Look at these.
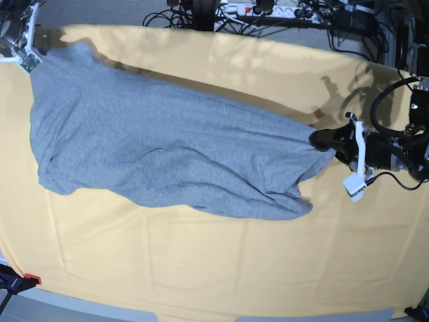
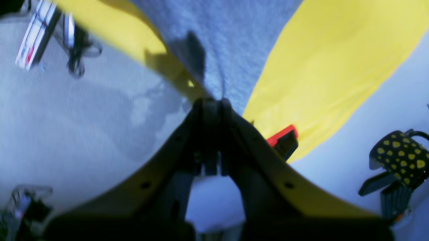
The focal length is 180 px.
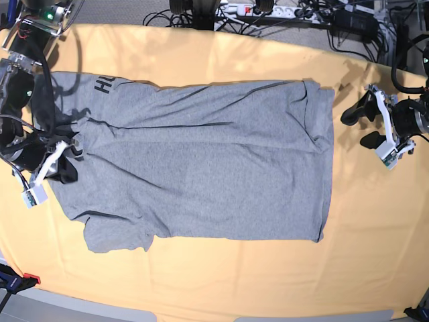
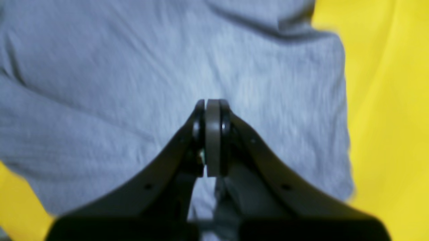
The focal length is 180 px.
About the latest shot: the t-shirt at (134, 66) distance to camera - 9 inches.
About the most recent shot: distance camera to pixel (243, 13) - 9 inches.
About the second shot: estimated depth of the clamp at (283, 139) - 11 inches.
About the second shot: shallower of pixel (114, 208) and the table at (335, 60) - Pixel (114, 208).
